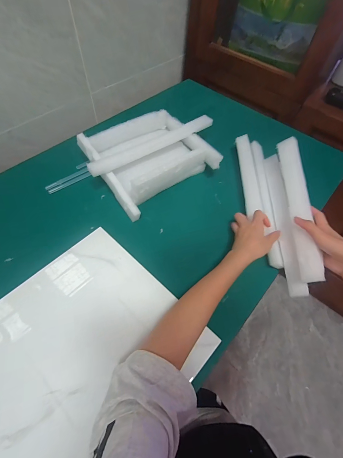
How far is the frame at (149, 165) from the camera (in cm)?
53.9
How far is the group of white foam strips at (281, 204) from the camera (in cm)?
45.5
